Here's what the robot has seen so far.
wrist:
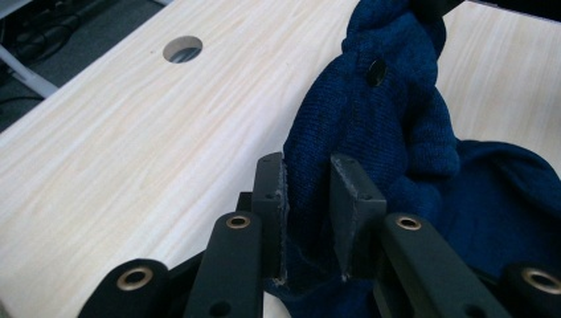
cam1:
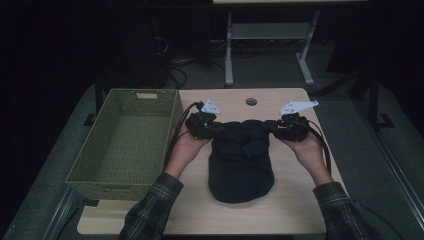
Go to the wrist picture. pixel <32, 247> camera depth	24.5 cm
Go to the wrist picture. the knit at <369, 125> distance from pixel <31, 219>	30.6 cm
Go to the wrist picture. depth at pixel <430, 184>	14.5 cm
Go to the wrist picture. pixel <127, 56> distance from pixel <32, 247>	23.5 cm
